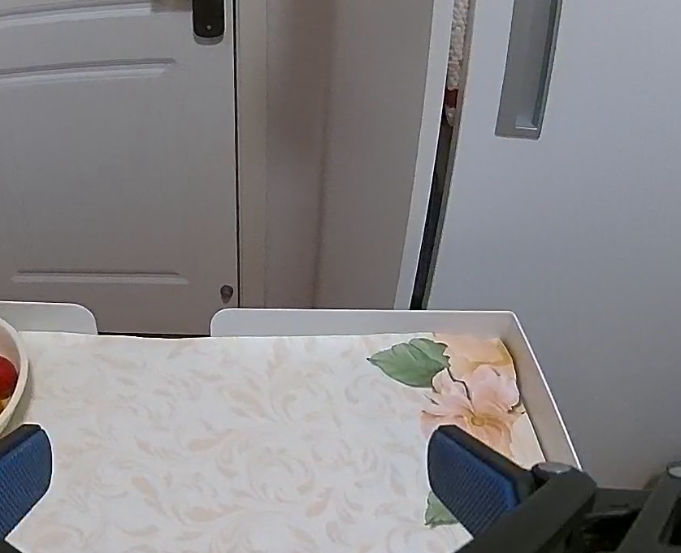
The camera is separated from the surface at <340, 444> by 17.5 in.
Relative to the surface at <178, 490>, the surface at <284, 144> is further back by 37.0 in.
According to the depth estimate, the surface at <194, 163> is 52.6 in from the camera.
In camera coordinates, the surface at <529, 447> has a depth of 17.8 in.
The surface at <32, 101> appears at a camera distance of 47.2 in.
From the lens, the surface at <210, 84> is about 48.6 in away.
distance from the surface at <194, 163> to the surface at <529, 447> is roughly 42.5 in
